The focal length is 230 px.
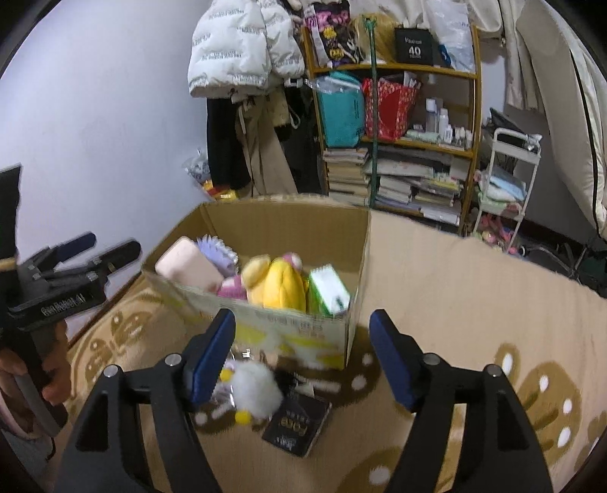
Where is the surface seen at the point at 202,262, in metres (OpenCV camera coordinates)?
(-0.111, 0.012, 0.244)

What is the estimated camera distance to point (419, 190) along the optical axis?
0.933 m

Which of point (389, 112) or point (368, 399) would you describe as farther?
point (389, 112)

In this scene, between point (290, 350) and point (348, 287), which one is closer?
point (290, 350)

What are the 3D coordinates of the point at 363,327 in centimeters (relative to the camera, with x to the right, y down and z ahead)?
(7.4, 9.2, 26.8)

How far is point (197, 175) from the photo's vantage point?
103.2 centimetres

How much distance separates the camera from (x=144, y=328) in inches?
12.03

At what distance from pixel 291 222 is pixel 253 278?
0.380 feet

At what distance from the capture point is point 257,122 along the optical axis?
36.56 inches

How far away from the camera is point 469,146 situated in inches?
27.37

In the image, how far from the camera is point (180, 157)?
101.9 centimetres

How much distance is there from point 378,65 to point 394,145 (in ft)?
1.165

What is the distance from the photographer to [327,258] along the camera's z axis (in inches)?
12.47

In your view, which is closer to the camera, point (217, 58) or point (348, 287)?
point (348, 287)

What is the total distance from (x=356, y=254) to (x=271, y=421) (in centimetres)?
22.1

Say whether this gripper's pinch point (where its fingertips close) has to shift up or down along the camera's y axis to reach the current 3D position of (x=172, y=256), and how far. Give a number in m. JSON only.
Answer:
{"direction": "up", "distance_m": 0.031}

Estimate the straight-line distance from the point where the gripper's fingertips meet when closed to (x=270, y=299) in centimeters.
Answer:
7.5

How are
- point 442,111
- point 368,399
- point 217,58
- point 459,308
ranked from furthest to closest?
point 442,111
point 217,58
point 459,308
point 368,399

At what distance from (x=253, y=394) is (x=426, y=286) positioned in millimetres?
262

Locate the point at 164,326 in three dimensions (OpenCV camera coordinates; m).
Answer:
(-0.213, 0.115, 0.305)

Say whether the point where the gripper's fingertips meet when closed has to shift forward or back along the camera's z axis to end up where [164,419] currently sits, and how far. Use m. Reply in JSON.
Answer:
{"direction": "back", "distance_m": 0.084}

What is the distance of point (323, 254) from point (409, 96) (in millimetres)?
819

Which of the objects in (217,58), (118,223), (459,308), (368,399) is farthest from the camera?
(118,223)

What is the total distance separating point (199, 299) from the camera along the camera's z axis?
20.7 centimetres

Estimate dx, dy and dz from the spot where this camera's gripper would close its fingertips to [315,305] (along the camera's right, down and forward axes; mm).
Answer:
(12, 15, 97)

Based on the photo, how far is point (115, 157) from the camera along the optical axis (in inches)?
29.55
